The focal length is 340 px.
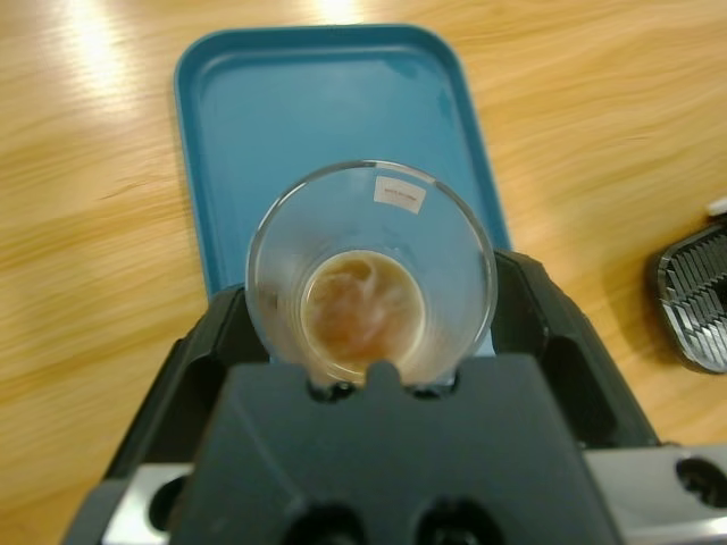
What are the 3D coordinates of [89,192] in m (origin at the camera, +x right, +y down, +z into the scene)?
(-0.148, -0.053, 0.175)

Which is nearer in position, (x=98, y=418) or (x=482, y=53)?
(x=98, y=418)

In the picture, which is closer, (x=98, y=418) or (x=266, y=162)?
(x=98, y=418)

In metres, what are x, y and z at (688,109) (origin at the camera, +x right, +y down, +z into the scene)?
(0.256, -0.149, 0.263)

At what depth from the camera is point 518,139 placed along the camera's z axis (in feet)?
0.748

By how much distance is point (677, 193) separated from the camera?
246mm

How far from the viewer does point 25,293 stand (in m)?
0.162

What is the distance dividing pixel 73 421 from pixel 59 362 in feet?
0.095

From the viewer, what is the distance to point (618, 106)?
0.249m

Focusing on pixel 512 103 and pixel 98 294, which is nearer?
pixel 98 294

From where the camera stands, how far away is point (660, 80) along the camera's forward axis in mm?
262

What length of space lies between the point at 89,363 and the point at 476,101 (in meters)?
0.272

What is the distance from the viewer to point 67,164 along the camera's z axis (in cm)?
17.5

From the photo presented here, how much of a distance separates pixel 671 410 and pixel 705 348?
47 mm

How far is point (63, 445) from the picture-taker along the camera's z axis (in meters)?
0.155

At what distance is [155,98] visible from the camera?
18.8 centimetres

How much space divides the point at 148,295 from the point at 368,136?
0.500 feet

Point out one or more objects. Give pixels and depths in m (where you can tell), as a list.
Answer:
- clear glass cup (372,271)
- blue tray (285,114): 0.200 m
